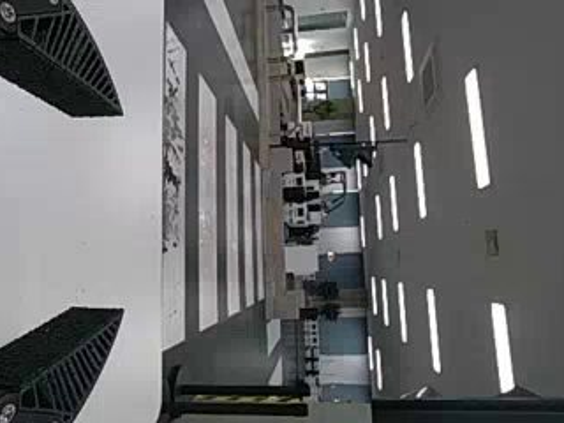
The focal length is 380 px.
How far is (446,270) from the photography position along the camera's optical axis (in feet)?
17.61

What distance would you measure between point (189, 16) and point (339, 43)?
1063.3cm

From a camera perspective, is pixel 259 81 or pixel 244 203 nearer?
pixel 244 203

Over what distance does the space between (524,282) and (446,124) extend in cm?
247.1

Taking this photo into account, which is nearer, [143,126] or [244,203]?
[143,126]

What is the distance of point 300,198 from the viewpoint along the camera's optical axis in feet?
30.98

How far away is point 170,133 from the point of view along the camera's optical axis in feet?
8.63

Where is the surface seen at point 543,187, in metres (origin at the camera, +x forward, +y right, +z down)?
(3.021, 1.984, -0.181)

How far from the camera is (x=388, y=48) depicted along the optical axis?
325.51 inches

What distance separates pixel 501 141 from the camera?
3.64 m

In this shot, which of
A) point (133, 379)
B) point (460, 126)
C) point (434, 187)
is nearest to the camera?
point (133, 379)

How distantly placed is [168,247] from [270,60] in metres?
5.65

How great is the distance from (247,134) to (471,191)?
3.01 m

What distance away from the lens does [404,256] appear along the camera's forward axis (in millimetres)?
7992

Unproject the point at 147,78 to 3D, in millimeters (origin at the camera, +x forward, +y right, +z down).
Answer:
(611, -221, -218)

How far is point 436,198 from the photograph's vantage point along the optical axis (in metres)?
5.70

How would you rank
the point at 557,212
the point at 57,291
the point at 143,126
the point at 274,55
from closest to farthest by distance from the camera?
1. the point at 57,291
2. the point at 143,126
3. the point at 557,212
4. the point at 274,55

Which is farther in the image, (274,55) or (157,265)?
(274,55)

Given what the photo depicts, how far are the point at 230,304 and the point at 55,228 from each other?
3831mm

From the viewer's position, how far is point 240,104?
17.038 ft

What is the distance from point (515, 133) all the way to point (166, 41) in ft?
9.71

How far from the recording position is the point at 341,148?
6.71 m

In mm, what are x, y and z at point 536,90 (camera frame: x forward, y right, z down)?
(3054, 1957, -932)
